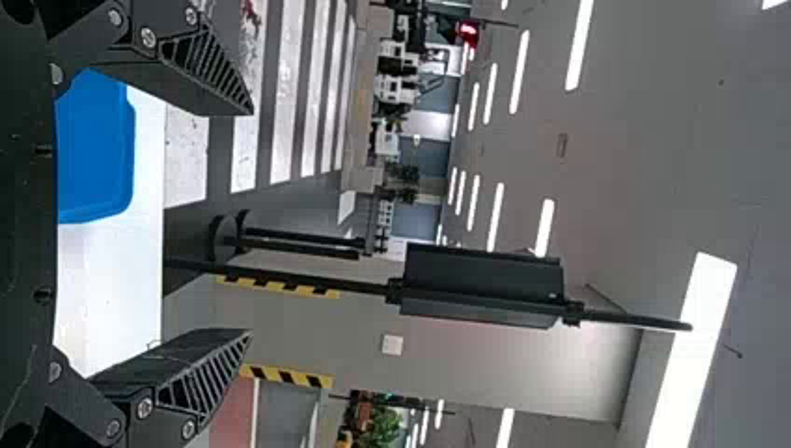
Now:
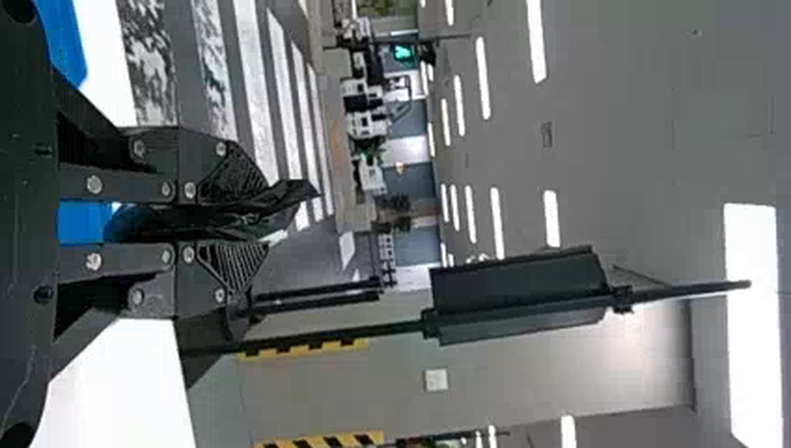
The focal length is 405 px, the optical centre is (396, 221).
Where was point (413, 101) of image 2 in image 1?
[447, 77]
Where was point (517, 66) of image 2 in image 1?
[553, 69]
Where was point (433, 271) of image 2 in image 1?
[411, 246]
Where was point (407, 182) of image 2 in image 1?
[421, 155]
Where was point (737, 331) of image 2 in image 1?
[674, 368]
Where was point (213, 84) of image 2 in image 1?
[250, 16]
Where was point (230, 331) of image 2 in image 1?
[214, 253]
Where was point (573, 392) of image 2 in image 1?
[516, 387]
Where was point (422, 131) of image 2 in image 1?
[449, 109]
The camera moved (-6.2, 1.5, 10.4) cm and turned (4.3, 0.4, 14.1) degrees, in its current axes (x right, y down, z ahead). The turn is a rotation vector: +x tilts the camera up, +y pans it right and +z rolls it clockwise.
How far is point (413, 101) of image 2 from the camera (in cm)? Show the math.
Match in image 1: (447, 77)
Lens distortion: small
With the camera's turn undone = (447, 77) rotated by (-4.3, -0.4, -14.1) degrees = (411, 103)
Parallax in x = 411 - 413 = -2 px, too small to triangulate
Depth by eye ≈ 1154.1 cm
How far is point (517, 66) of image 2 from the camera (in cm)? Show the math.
Match in image 1: (553, 69)
Lens distortion: small
With the camera's turn undone = (553, 69) rotated by (-4.3, -0.4, -14.1) degrees = (509, 71)
Parallax in x = 509 - 517 = -8 px, too small to triangulate
Depth by eye ≈ 457.7 cm
